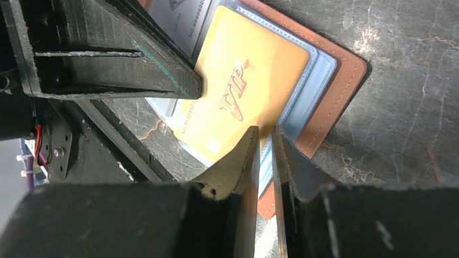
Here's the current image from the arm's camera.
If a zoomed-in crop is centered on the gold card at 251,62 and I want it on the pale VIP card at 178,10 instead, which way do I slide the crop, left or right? left
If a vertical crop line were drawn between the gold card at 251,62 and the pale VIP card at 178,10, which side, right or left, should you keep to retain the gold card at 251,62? right
